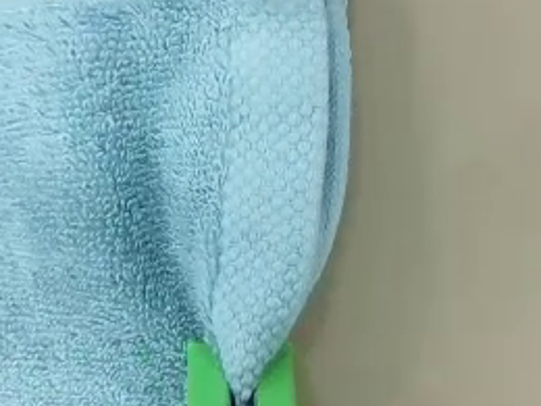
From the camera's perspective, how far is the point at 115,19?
0.131 m

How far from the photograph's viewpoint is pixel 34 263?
0.476 feet

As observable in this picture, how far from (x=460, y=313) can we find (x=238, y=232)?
63 millimetres

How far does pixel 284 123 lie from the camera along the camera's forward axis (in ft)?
0.418

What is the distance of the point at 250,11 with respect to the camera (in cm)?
12.5

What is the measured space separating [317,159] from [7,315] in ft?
0.237

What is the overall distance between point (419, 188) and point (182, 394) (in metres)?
0.065

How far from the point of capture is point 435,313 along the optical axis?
0.165 metres

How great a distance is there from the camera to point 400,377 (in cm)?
17.0

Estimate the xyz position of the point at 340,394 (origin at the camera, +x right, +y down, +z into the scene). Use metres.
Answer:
(0.016, 0.044, 0.172)

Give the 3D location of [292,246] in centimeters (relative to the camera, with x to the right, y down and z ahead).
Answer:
(0.4, 0.8, 13.1)

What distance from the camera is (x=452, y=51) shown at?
148mm

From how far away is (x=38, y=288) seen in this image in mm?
147

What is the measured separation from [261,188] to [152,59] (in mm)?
30

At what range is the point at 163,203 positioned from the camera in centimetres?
13.8

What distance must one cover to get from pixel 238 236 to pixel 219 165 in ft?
0.042

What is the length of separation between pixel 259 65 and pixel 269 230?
2.8 cm

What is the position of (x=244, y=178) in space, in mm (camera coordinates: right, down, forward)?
(-4, -4, 129)
